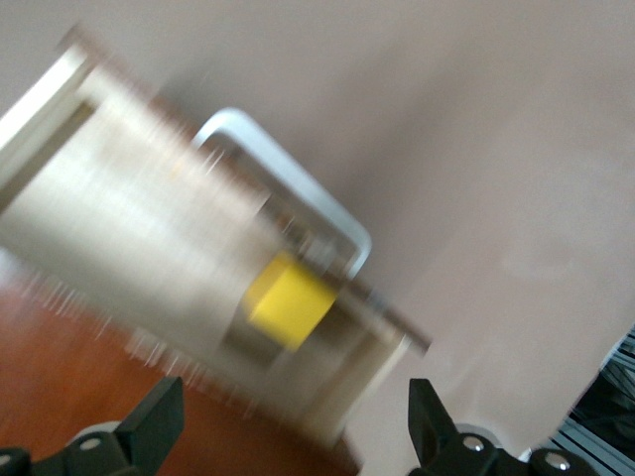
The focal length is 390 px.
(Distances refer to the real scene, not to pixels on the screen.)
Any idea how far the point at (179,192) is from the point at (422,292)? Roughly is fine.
36 cm.
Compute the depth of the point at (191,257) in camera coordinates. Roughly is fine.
30 cm.
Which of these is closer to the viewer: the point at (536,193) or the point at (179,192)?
The point at (179,192).
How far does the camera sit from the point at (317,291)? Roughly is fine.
29 cm.
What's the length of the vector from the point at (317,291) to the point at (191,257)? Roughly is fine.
10 cm.
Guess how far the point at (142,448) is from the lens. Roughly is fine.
12 cm.
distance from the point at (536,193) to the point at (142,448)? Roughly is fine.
60 cm.
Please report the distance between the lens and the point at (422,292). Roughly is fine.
54 cm.
